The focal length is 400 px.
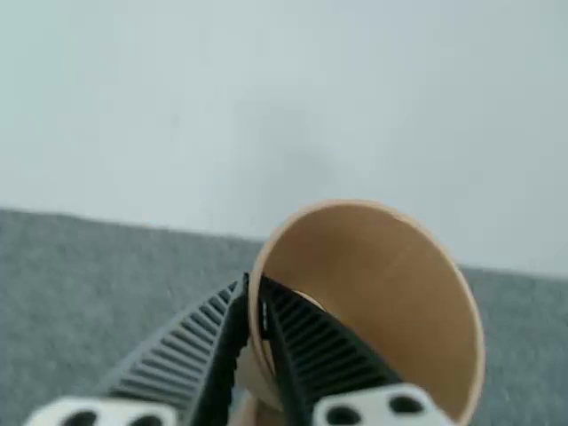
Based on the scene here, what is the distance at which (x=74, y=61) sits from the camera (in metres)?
0.368

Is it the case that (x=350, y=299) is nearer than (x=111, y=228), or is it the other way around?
(x=350, y=299)

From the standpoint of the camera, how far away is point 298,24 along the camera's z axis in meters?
0.344

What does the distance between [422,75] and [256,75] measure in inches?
6.23

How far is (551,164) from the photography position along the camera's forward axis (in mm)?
463

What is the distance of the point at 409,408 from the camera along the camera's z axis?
74 mm

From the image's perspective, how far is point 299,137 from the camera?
454 mm

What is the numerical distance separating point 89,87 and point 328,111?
0.781 ft

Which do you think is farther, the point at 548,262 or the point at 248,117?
the point at 548,262

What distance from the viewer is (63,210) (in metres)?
0.358

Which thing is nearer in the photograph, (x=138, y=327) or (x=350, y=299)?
(x=350, y=299)

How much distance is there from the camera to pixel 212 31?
1.135 feet

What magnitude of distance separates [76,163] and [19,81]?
94mm

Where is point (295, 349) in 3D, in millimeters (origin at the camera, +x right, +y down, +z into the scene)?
(5, 33, 94)

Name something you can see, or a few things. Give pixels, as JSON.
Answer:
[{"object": "brown paper cup", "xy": [382, 292]}]

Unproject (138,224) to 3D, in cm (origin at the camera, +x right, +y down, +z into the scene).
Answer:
(-12.8, 1.5, 38.1)

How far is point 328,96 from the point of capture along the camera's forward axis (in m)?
0.407

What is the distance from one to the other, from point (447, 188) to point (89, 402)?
0.510 meters
